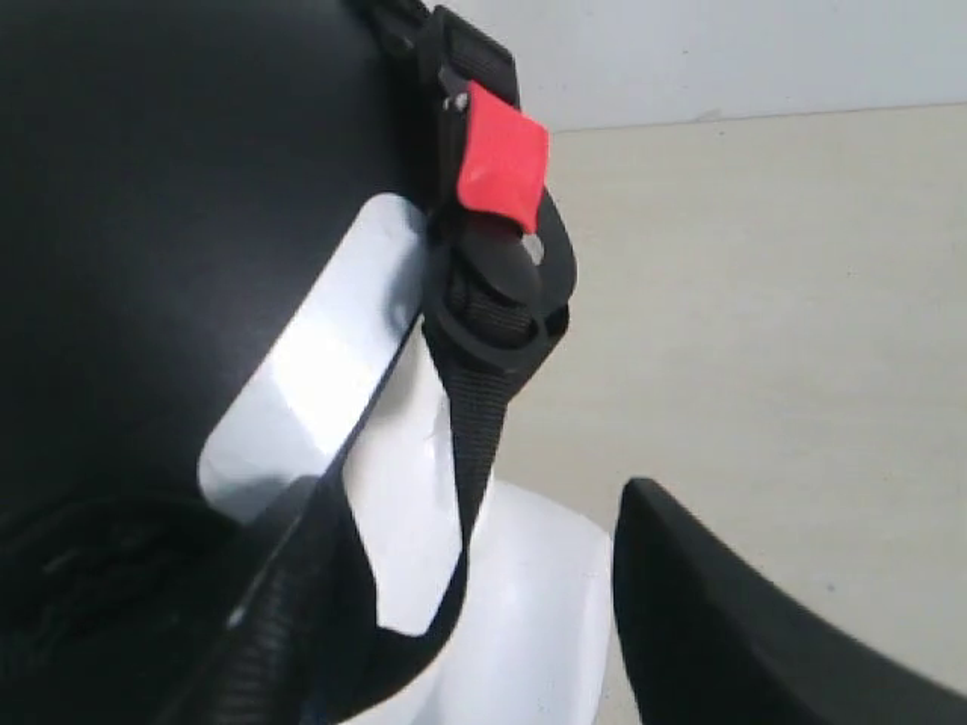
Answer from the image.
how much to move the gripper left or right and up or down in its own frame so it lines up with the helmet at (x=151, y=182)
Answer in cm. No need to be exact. You'd move 5 centimeters left and 5 centimeters up.
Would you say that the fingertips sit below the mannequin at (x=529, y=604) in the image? No.
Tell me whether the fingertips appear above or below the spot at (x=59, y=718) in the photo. The fingertips appear above the spot at (x=59, y=718) in the photo.
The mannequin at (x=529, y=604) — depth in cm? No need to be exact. 37 centimeters from the camera.
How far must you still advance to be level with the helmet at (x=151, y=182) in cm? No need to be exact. 2 centimeters from the fingertips.
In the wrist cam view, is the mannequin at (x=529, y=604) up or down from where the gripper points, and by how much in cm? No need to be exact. Move 19 centimeters down.
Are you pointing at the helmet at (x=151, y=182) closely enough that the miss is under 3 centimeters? No.
